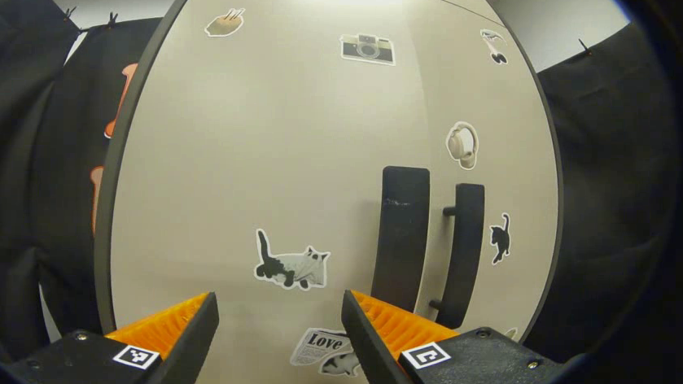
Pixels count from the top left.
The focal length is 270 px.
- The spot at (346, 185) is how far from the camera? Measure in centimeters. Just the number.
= 19.5
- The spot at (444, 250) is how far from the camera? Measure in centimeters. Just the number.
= 21.3
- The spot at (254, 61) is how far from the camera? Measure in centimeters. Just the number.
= 18.8
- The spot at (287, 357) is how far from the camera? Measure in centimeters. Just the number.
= 16.8
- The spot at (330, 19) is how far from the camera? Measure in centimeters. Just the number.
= 21.7
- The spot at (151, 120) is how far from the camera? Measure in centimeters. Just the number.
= 15.8
